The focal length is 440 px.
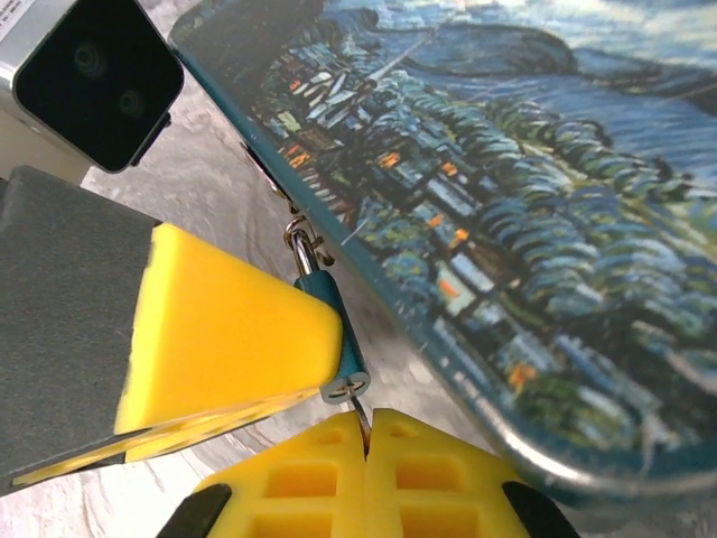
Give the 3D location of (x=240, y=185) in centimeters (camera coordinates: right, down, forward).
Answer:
(-7.0, -4.9, 25.7)

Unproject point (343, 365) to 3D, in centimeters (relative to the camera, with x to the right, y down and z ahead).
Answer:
(-0.3, 1.9, 8.7)

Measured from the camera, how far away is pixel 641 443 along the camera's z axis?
44 millimetres

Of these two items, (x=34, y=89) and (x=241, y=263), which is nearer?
(x=241, y=263)

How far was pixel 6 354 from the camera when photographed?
71 mm

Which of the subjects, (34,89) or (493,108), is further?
(34,89)

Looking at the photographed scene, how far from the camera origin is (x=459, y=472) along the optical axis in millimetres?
68

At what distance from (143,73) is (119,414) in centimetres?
10.9

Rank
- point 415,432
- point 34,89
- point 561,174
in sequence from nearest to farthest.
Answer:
point 561,174, point 415,432, point 34,89

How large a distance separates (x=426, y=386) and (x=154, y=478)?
0.135 metres

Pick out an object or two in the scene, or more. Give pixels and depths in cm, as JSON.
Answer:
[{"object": "thin key", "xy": [360, 410], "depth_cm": 9.6}]

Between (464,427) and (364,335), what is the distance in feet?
0.168

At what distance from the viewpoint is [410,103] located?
0.287 feet

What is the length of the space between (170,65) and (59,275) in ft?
0.309

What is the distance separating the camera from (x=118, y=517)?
0.643 ft

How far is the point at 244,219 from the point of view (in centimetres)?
24.0

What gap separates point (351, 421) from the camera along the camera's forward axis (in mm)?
85

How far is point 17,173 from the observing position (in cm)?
8.1
